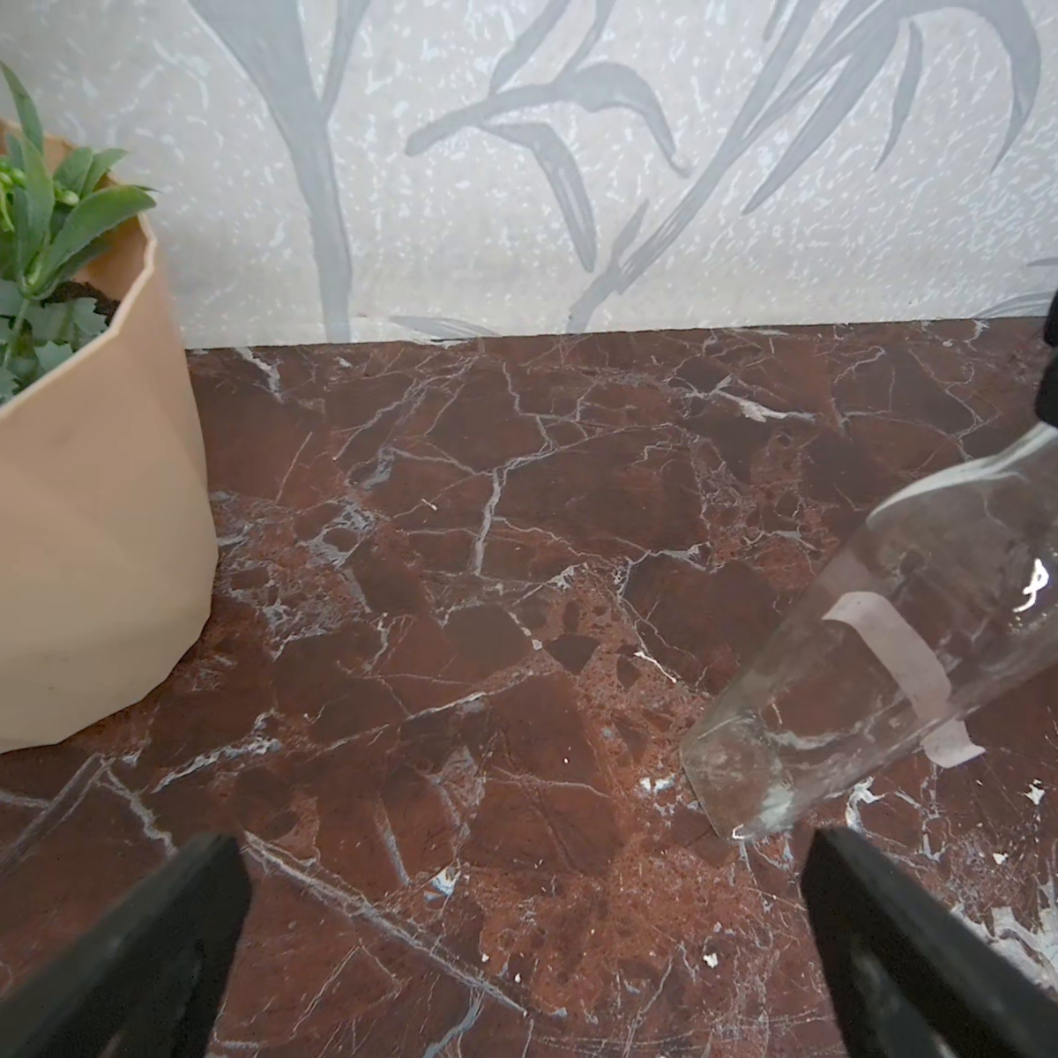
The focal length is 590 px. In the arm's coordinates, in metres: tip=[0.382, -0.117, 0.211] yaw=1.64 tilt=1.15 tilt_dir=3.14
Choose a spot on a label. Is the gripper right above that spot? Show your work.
Label: at (889, 655)
Spot straight below the gripper: (450, 970)
Error right in the image: about 0.112 m
Error up in the image: about 0.060 m
Image right, in the arm's axes = (cos(yaw), sin(yaw)) = (cos(1.64), sin(1.64)) = (-0.069, 0.998)
Image up, in the arm's axes = (-sin(yaw), cos(yaw)) = (-0.998, -0.069)
Move = error right * image right + error up * image up = 0.112 * (-0.069, 0.998) + 0.060 * (-0.998, -0.069) = (-0.068, 0.108) m
Target = tip + move = (0.382, -0.117) + (-0.068, 0.108) = (0.314, -0.009) m
Length of the move = sqrt((-0.068)^2 + 0.108^2) = 0.128 m
Lined up (within 0.02 m)? 0.128 >= 0.02, so no
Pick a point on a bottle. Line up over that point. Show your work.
Bottle: at (962, 587)
Spot straight below the gripper: (450, 970)
Error right in the image: about 0.115 m
Error up in the image: about 0.064 m
Image right, in the arm's axes = (cos(yaw), sin(yaw)) = (cos(1.64), sin(1.64)) = (-0.069, 0.998)
Image up, in the arm's axes = (-sin(yaw), cos(yaw)) = (-0.998, -0.069)
Move = error right * image right + error up * image up = 0.115 * (-0.069, 0.998) + 0.064 * (-0.998, -0.069) = (-0.072, 0.110) m
Target = tip + move = (0.382, -0.117) + (-0.072, 0.110) = (0.310, -0.007) m
Length of the move = sqrt((-0.072)^2 + 0.110^2) = 0.131 m
Lined up before moving (within 0.02 m)? 0.131 >= 0.02, so no
